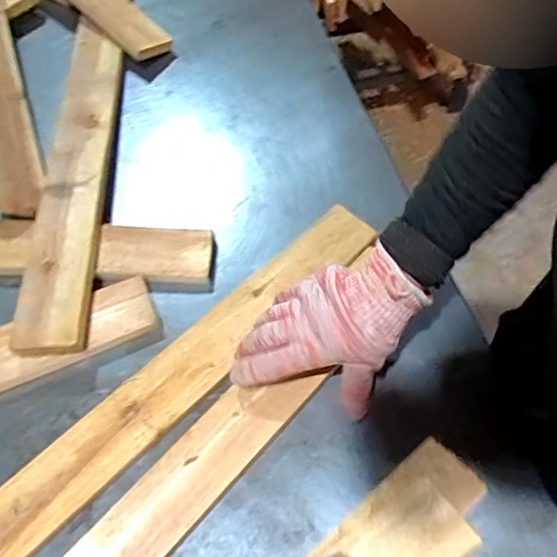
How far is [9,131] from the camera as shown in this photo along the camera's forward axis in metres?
0.63

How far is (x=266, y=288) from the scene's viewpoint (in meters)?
0.53

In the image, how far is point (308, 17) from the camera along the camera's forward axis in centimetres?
79.8

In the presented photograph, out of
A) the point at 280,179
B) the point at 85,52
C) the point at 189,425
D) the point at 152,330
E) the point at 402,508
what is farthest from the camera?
the point at 85,52

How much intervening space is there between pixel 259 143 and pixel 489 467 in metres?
0.45

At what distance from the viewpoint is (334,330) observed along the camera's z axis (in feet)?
1.39

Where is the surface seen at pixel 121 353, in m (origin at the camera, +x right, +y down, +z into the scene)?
(-0.149, 0.073, 0.511)

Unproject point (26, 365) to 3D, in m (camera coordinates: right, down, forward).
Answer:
(-0.227, 0.081, 0.489)

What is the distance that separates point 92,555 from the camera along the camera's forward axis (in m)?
0.40

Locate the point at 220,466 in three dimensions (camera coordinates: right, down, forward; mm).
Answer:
(-48, 157, 431)

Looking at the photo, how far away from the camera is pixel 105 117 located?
2.123 ft

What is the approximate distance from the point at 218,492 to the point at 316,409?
110 millimetres

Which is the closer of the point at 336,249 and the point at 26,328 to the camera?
the point at 26,328

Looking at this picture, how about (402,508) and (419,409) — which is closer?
(402,508)

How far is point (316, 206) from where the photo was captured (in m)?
0.61

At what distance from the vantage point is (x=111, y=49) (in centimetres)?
73.4

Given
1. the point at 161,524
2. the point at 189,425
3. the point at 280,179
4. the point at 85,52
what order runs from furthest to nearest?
1. the point at 85,52
2. the point at 280,179
3. the point at 189,425
4. the point at 161,524

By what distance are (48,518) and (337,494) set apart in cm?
23.1

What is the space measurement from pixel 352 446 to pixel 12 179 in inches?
17.52

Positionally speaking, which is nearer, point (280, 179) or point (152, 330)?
point (152, 330)

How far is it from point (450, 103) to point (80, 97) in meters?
1.35

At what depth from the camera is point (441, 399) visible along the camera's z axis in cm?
47.8

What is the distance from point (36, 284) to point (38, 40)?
431mm
